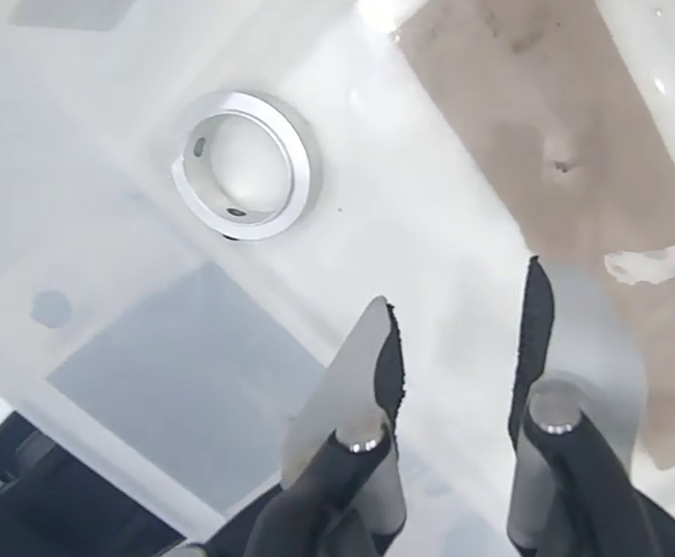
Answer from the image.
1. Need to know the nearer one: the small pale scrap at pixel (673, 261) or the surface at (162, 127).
the small pale scrap at pixel (673, 261)
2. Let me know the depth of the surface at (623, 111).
approx. 15.1 centimetres
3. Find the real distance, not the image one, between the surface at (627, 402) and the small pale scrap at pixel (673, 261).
approx. 11.2 centimetres
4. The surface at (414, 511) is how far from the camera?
approx. 23.8 centimetres
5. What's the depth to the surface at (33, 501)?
approx. 65.6 centimetres
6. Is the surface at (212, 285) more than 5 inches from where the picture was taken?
yes
